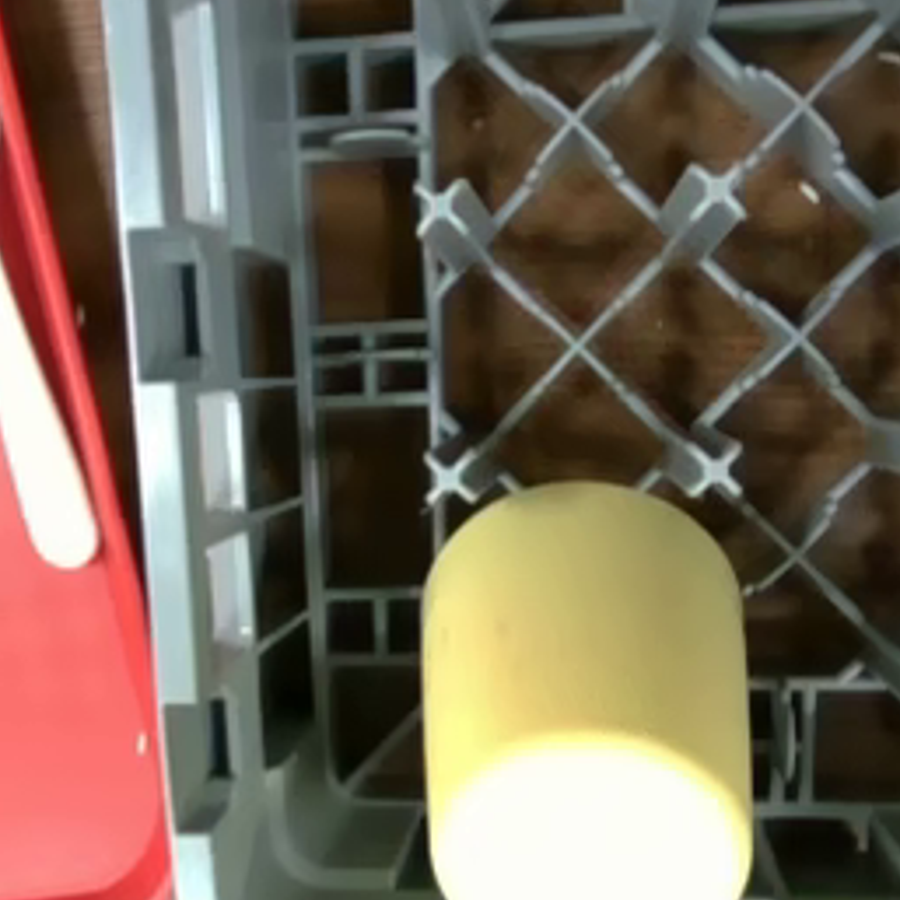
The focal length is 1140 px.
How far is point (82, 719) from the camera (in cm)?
34.6
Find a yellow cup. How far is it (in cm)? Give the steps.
Location: (583, 604)
Endpoints: (425, 735), (747, 721)
Apparent size = √((747 - 425)² + (735 - 721)²) = 322 px
True size ≈ 5.9 cm
Depth = focal length · true size / apparent size = 1140 · 5.9 / 322 = 20.9 cm
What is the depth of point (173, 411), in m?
0.216
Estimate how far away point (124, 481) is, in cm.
32.5
